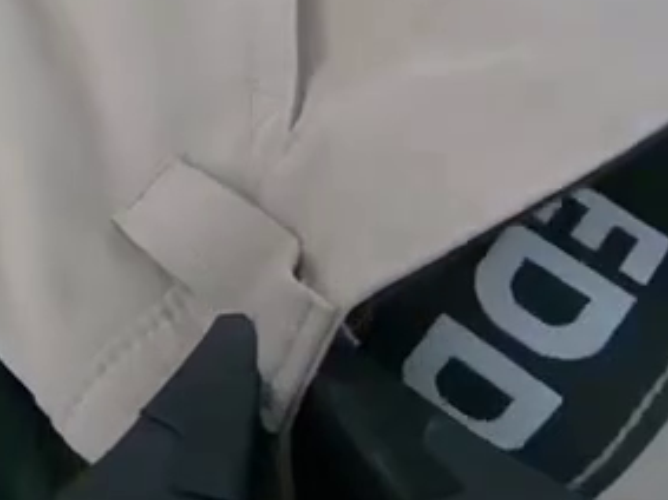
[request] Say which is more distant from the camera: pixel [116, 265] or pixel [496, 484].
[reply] pixel [116, 265]
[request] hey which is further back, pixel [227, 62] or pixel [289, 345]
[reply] pixel [227, 62]
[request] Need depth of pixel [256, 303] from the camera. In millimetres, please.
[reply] 115
